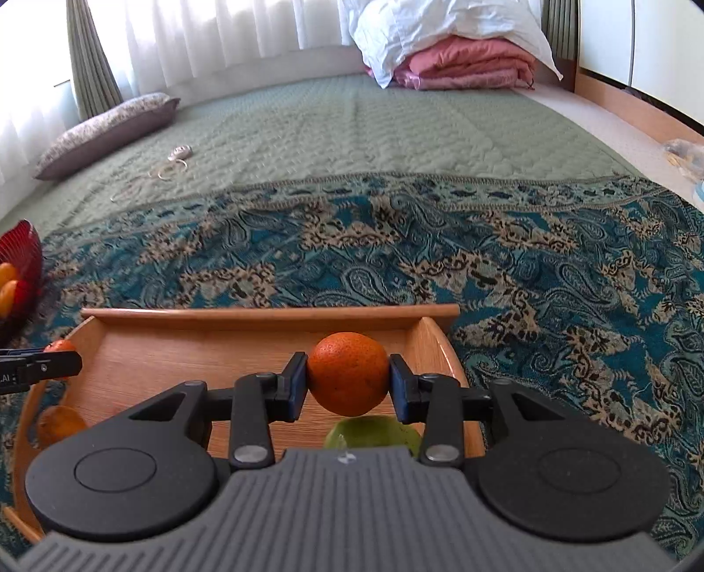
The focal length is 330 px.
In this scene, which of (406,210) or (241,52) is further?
(241,52)

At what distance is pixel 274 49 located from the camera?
3.813ft

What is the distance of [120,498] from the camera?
3.6cm

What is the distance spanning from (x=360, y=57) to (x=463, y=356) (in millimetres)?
1430

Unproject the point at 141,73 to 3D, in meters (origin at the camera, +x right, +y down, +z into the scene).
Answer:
(-1.035, -1.030, 1.142)

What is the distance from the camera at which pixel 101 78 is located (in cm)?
100.8

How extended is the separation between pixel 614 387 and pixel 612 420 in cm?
3.0

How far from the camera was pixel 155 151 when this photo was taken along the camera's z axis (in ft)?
2.555

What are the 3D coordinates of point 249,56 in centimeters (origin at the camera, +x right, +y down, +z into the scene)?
(-45.0, -100.6, 117.4)

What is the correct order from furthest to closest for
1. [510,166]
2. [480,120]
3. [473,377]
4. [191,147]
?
[191,147] > [480,120] > [510,166] > [473,377]

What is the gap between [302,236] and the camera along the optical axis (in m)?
0.366

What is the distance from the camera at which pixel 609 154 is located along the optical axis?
1.673ft

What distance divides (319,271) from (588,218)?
356mm

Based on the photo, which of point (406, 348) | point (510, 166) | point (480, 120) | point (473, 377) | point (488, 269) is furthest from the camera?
point (480, 120)

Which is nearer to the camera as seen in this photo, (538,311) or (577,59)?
(538,311)

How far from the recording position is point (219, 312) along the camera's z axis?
0.260 meters

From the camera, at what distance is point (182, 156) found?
2.172ft

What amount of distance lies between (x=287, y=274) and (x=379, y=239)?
0.105 metres

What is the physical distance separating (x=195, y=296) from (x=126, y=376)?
113 millimetres

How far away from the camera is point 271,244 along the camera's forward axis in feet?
1.193

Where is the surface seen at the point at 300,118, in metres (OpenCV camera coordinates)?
(-0.126, -0.421, 0.772)

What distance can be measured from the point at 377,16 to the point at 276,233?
3.517 ft

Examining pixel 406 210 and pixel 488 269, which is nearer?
pixel 488 269
